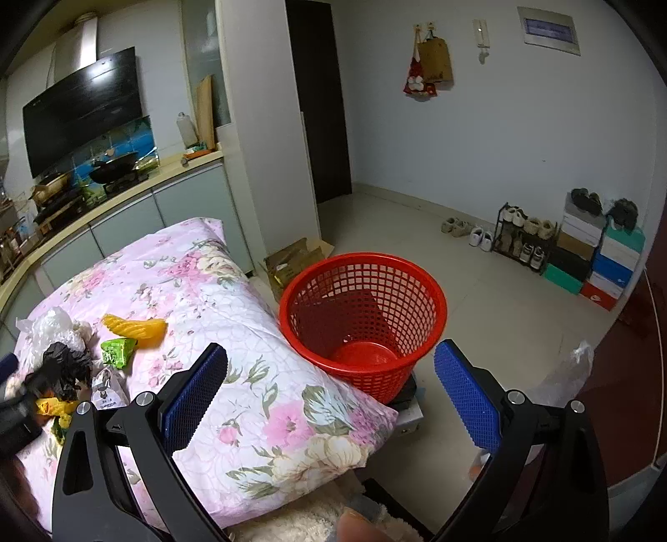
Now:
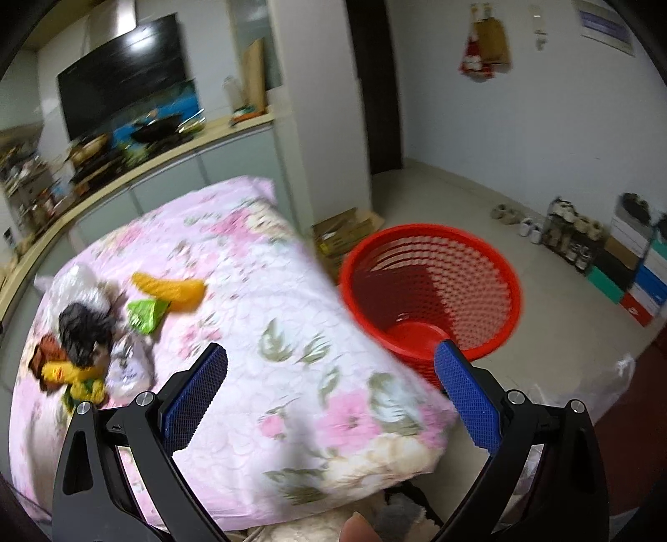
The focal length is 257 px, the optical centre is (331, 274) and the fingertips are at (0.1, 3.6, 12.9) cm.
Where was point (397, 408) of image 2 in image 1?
[329, 413]
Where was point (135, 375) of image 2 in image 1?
[114, 403]
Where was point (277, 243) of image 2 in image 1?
[224, 282]
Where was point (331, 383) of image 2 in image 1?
[271, 397]
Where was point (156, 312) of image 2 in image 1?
[126, 350]
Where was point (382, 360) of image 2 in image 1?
[315, 376]
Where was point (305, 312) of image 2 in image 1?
[248, 342]
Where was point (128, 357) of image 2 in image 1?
[106, 388]
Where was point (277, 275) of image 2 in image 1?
[225, 311]
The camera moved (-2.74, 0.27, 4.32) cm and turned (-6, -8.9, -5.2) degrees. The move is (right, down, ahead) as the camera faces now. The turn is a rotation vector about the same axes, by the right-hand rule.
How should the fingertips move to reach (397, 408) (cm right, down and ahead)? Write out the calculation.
Same point in image 1: (329, 413)
Lens distortion: too large to triangulate
Estimated depth ≈ 15.5 cm
Right of the camera ≈ 4.6 cm
Down from the camera ≈ 9.2 cm
From the fingertips = (right, down, depth) - fingertips = (4.6, 9.2, 15.5) - (0.1, 3.6, 12.9) = (4.5, 5.6, 2.6) cm
Between the fingers? no
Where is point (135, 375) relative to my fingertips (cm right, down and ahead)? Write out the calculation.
Same point in image 1: (114, 403)
Lens distortion: too large to triangulate
Estimated depth ≈ 16.6 cm
Right of the camera ≈ -17.4 cm
Down from the camera ≈ 9.0 cm
From the fingertips = (right, down, depth) - fingertips = (-17.4, 9.0, 16.6) - (0.1, 3.6, 12.9) = (-17.5, 5.4, 3.7) cm
Between the fingers? no
